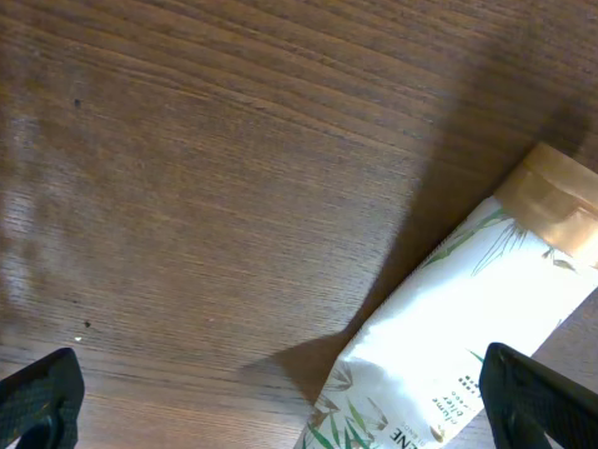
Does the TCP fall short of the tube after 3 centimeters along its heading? Yes
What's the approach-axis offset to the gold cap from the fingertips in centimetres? Roughly 5.2 centimeters
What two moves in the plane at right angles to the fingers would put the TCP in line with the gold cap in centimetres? Right: 10.1 centimeters; up: 1.6 centimeters
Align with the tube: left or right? Right
